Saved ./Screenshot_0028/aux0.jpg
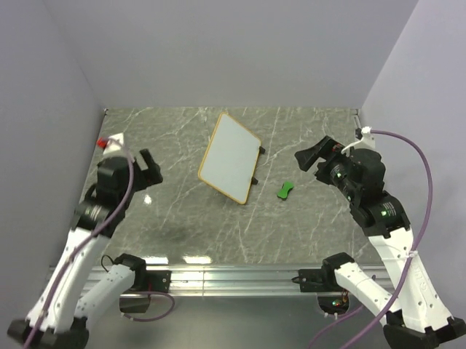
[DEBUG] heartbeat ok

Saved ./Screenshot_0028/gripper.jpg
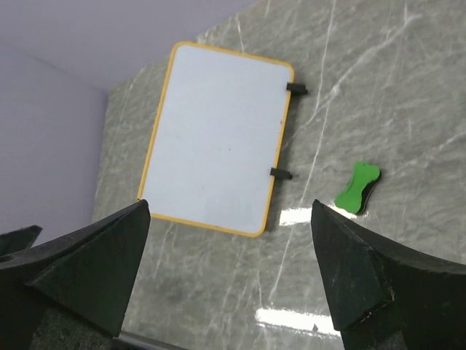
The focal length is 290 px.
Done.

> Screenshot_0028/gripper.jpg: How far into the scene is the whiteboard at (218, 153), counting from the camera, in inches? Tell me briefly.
Roughly 18.6 inches from the viewpoint.
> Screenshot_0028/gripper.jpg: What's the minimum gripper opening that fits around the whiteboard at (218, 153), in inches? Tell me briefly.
That'd be about 8.4 inches.
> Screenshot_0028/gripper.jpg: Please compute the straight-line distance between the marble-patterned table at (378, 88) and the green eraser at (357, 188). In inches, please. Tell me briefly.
Looks like 6.2 inches.
